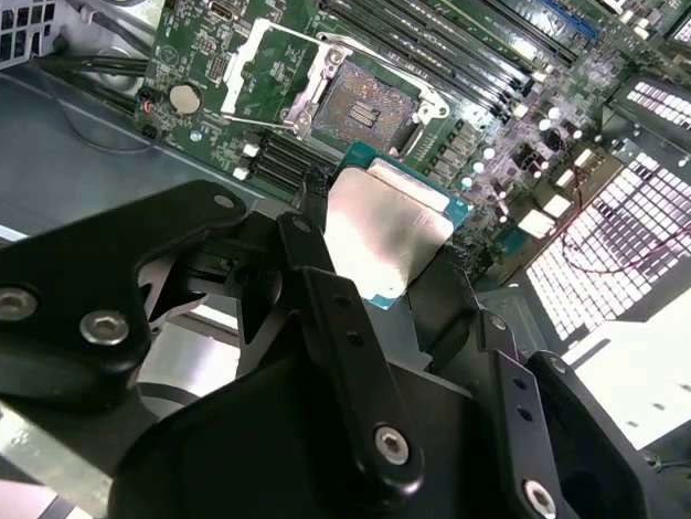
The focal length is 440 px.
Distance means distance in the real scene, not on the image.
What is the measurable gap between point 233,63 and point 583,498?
0.243 metres

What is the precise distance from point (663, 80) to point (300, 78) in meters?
0.221

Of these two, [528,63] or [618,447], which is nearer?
[618,447]

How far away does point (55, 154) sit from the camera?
0.255m

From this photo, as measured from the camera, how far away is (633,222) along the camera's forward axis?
26.6 cm

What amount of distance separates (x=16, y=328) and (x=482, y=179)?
0.322 m

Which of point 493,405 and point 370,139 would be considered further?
point 370,139

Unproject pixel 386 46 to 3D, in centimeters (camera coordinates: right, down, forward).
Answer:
(2.7, -13.6, 27.9)

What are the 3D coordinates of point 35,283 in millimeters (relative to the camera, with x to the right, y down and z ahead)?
(-46, 3, 64)

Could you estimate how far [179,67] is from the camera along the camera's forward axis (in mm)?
291

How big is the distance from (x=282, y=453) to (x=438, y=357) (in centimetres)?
6.9

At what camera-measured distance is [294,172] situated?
0.332 metres

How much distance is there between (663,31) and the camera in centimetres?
25.8

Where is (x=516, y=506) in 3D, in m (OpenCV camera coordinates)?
(0.025, 0.036, 0.063)

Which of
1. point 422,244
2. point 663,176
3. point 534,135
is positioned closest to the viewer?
point 422,244

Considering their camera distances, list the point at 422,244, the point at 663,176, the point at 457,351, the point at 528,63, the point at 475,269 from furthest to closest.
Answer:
1. the point at 475,269
2. the point at 528,63
3. the point at 663,176
4. the point at 422,244
5. the point at 457,351

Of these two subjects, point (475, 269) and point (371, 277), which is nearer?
point (371, 277)

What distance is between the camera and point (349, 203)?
14.3cm

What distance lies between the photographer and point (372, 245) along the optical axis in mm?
148

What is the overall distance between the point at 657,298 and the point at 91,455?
262 mm

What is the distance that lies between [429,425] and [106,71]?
0.329 m

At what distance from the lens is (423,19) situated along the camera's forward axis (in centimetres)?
26.9

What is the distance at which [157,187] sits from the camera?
0.923ft
